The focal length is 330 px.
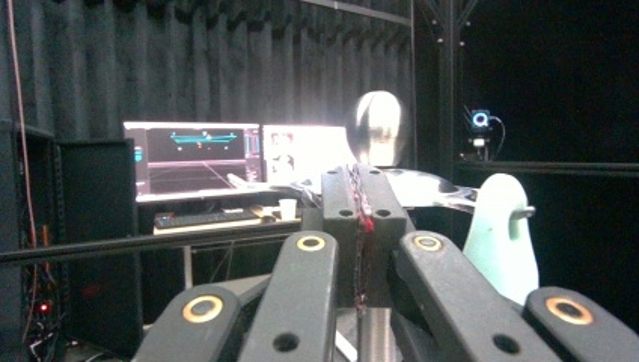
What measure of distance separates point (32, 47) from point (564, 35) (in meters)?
2.171

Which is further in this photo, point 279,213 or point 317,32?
point 317,32

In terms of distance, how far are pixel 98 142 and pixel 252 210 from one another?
71.9 centimetres

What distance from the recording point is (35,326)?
4.545ft

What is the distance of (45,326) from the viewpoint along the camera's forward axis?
1.410 meters

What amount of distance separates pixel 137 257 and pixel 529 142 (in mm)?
1649

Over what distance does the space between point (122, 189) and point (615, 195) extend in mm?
1773

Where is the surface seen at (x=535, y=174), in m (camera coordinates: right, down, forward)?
(0.792, -0.026, 1.190)

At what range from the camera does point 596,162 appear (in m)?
1.040

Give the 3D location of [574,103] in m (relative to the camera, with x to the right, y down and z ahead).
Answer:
(0.850, -0.260, 1.080)

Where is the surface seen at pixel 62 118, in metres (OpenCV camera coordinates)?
(-1.258, -0.309, 1.589)

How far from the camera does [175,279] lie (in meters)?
1.870

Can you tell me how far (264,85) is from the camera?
1998 millimetres

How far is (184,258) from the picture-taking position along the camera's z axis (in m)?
1.474

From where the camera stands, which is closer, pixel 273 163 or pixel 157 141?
pixel 157 141

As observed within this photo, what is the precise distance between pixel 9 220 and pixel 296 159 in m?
1.121

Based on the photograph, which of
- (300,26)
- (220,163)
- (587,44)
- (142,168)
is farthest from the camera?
(300,26)

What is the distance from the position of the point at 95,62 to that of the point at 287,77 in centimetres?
101.3

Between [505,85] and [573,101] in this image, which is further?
[505,85]

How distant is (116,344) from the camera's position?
4.953 ft

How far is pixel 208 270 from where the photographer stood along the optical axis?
5.920ft

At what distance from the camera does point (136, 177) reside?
4.499 ft

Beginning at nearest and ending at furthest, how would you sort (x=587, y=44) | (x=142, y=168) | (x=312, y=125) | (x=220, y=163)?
(x=587, y=44)
(x=142, y=168)
(x=220, y=163)
(x=312, y=125)
